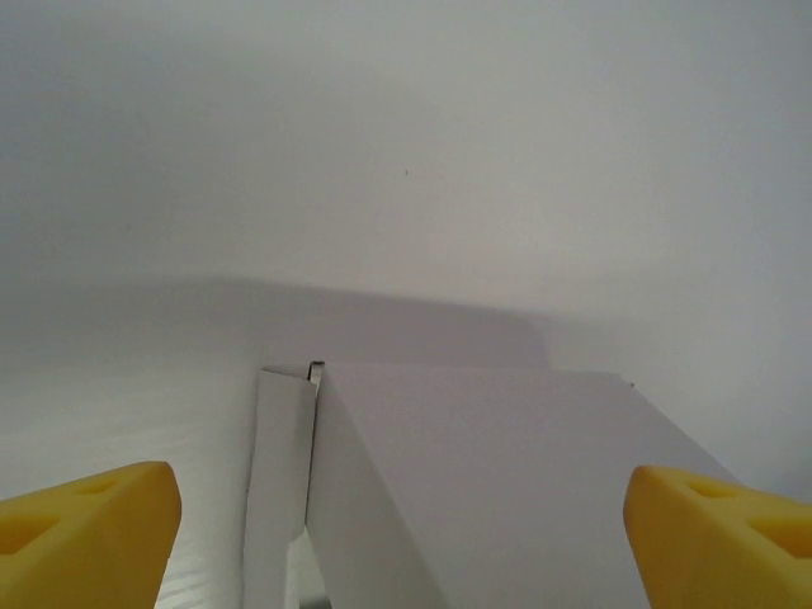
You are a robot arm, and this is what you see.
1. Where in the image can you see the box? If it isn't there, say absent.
(508,495)
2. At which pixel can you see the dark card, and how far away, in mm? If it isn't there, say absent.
absent
